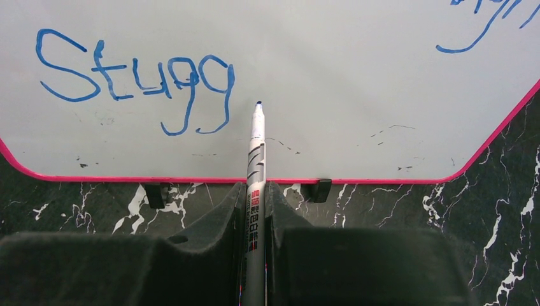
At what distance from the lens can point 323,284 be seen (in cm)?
3.1

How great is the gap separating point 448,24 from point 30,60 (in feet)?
0.874

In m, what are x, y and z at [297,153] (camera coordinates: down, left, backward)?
(-0.002, -0.024, -0.247)

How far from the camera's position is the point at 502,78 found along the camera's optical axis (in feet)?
0.700

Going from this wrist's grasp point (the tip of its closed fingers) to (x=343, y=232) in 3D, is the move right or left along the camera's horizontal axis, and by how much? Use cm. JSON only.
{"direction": "right", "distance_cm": 1.7}

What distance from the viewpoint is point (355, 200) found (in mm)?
309

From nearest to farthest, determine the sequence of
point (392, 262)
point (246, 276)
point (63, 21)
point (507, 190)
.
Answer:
point (392, 262) → point (246, 276) → point (63, 21) → point (507, 190)

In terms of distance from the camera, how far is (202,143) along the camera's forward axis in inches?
9.04

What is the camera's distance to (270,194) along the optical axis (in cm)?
12.1

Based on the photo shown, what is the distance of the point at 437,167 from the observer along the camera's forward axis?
279 mm

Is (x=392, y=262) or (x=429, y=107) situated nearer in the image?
(x=392, y=262)

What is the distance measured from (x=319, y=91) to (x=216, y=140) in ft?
0.301

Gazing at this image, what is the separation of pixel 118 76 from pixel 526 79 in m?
0.305

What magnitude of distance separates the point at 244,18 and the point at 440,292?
16.9cm

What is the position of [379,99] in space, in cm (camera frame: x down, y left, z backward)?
(-4.4, -8.5, -21.5)

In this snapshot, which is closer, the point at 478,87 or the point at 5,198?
the point at 478,87

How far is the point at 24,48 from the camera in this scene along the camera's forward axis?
16.4 cm

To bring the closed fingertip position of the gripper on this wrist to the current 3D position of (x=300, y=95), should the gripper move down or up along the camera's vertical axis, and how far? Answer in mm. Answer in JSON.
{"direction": "up", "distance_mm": 63}

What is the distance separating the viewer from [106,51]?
170 millimetres

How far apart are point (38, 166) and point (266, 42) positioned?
0.212 meters

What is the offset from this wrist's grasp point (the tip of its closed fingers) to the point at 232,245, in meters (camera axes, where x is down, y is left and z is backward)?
(0.009, 0.003, 0.067)

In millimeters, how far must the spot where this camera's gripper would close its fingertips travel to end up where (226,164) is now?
105

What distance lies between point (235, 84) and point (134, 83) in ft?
0.226

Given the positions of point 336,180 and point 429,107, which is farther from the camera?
point 336,180

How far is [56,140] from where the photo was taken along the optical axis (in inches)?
8.33

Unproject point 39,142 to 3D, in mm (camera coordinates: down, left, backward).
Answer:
(-10, 178, -211)

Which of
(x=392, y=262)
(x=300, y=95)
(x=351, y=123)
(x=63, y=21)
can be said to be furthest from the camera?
(x=351, y=123)
